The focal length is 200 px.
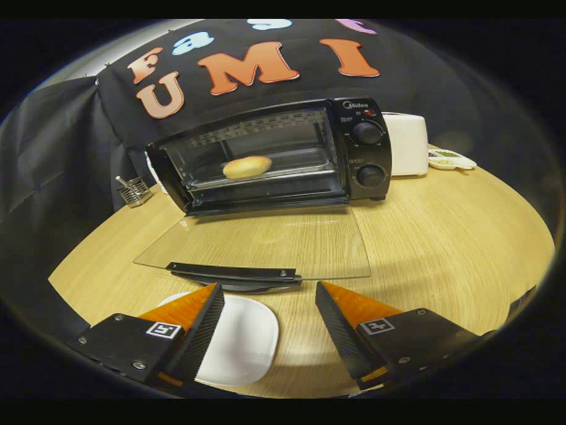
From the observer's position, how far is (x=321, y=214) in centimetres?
30.1

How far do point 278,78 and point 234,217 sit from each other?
71.0 centimetres

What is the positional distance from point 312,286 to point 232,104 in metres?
0.887

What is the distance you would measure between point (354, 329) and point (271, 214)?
0.268 m

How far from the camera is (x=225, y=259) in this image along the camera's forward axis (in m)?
0.255

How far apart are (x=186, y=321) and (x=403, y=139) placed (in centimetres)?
39.9

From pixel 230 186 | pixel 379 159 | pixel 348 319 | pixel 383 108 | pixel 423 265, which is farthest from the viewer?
pixel 383 108

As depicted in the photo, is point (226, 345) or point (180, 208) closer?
point (226, 345)

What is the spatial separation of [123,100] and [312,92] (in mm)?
1024

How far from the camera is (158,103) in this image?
29.08 inches

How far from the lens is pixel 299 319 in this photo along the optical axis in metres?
0.156

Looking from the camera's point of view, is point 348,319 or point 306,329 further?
point 306,329

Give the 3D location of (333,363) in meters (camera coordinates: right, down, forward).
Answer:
(0.043, 0.133, 0.110)

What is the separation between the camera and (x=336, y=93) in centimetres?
67.4

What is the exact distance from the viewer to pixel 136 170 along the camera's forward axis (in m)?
1.047

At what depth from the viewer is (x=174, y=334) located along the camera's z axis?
62mm

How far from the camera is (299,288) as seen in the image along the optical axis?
0.187 metres

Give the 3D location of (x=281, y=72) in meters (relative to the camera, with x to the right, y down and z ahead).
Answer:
(0.009, -0.648, 0.629)

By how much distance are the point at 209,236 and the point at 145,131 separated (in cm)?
100.9

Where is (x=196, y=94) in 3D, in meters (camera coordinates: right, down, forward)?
(-0.380, -0.627, 0.718)

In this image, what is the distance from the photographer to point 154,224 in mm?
427

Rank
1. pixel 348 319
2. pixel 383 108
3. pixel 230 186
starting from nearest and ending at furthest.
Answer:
pixel 348 319 < pixel 230 186 < pixel 383 108
